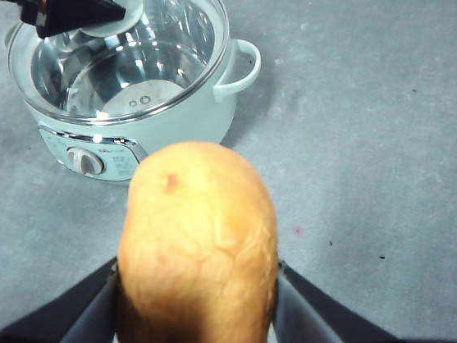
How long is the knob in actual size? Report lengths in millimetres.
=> Somewhere around 38 millimeters.
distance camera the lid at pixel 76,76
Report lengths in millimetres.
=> Approximately 463 millimeters.
